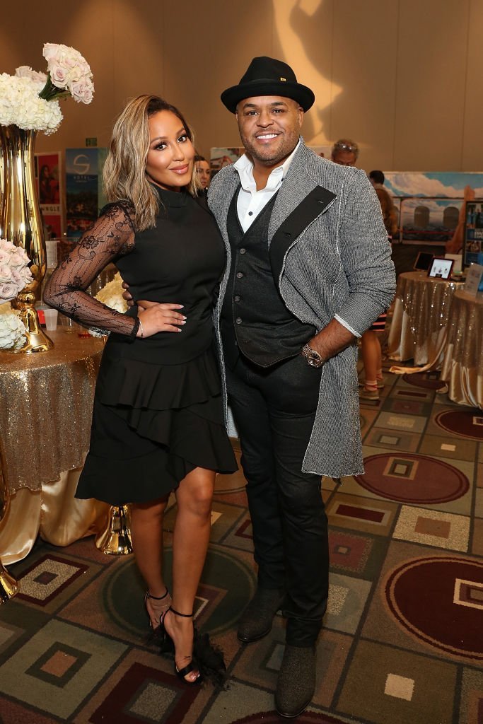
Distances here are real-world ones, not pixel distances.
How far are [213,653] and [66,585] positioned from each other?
74 centimetres

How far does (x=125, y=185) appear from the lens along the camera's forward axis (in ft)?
5.82

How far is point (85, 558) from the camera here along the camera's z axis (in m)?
2.70

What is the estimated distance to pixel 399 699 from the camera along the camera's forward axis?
1.92 metres

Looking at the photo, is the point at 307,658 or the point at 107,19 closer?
the point at 307,658

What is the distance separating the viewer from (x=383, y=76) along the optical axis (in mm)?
8117

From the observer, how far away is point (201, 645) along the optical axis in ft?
6.74

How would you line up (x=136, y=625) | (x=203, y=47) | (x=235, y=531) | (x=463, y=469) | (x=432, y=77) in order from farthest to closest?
(x=203, y=47) → (x=432, y=77) → (x=463, y=469) → (x=235, y=531) → (x=136, y=625)

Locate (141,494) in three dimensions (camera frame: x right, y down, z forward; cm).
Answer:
(-30, 39, 194)

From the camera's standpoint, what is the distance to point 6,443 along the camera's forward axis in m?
2.39

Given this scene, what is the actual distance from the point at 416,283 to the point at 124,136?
423 centimetres

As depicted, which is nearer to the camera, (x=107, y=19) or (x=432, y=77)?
(x=432, y=77)

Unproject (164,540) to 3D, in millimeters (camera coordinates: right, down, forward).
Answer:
(-336, 777, 2854)

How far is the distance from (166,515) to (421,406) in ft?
8.03

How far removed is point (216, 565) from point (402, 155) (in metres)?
6.85

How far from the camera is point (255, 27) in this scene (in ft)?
29.0

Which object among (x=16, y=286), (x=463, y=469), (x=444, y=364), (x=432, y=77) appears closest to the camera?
(x=16, y=286)

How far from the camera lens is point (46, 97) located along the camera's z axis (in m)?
2.35

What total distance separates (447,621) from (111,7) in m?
10.2

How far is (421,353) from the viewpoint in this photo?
582 cm

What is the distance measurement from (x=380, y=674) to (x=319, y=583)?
0.36 metres

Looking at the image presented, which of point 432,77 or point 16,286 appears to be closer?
point 16,286

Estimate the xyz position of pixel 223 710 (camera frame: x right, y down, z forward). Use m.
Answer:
(-0.05, 1.00, 1.88)
